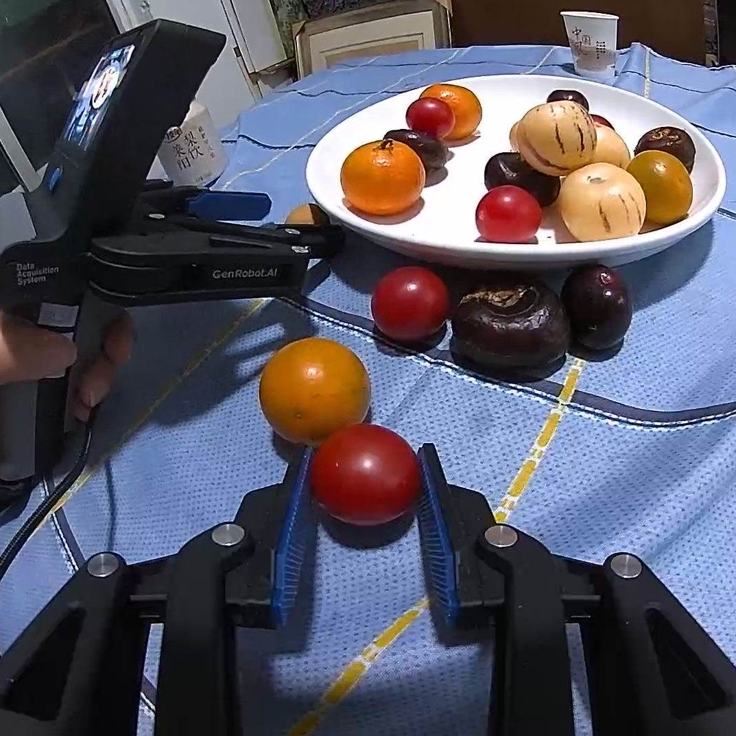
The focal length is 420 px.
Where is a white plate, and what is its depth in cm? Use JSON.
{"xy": [700, 205], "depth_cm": 14.0}
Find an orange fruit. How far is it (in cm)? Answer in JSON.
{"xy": [314, 390], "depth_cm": 13.0}
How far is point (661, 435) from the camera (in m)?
0.12
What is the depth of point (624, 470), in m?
0.11
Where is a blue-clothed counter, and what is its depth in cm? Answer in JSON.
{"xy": [707, 500], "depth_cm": 9.4}
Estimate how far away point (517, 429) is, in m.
0.14
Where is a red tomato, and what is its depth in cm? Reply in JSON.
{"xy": [365, 474], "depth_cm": 10.6}
